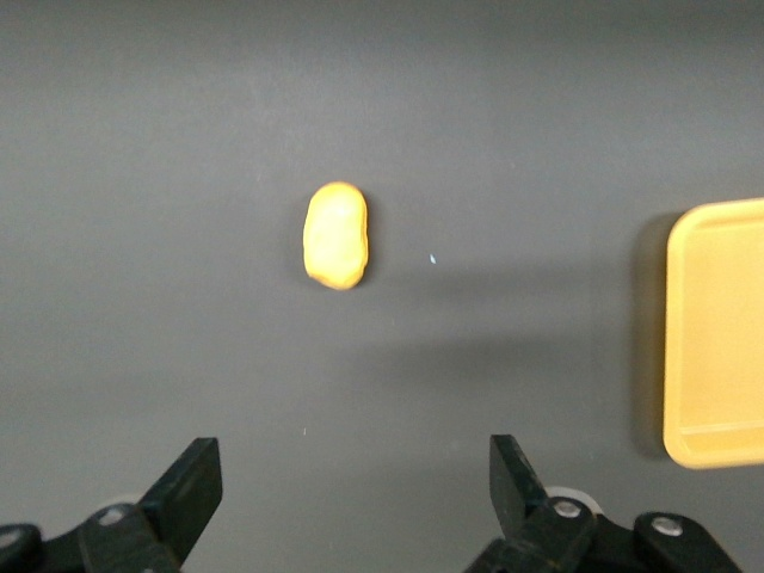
(1) How far is the yellow-orange potato seen at (336,234) located from the yellow-orange tray seen at (716,336)? Give it in inches. Round it. Format: JSON
Solution: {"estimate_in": 15}
(2) What is the longest dimension of the yellow-orange potato seen at (336,234)? Give it in inches. Round it. Format: JSON
Solution: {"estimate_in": 4}
(3) Before I do anything, I need to know how wide the yellow-orange potato seen at (336,234) is. Give it in inches. Round it. Format: JSON
Solution: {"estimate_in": 2}
